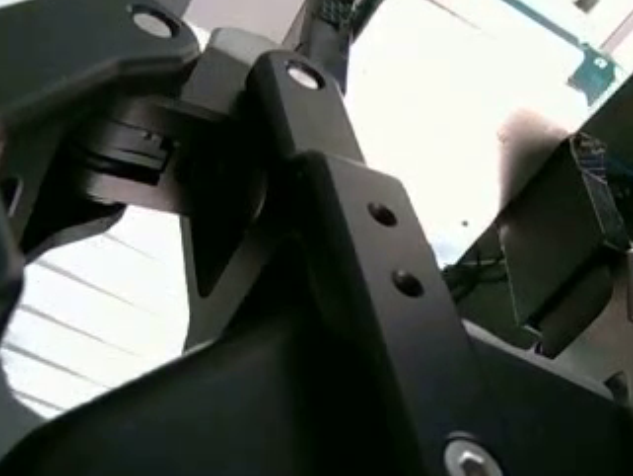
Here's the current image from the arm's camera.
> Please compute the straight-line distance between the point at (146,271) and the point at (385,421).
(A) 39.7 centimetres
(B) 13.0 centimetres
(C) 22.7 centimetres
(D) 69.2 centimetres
(A) 39.7 centimetres
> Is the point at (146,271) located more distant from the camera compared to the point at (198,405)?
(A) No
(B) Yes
(B) Yes
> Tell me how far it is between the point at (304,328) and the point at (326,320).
0.3 centimetres
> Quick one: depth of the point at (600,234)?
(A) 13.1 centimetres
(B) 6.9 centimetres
(A) 13.1 centimetres
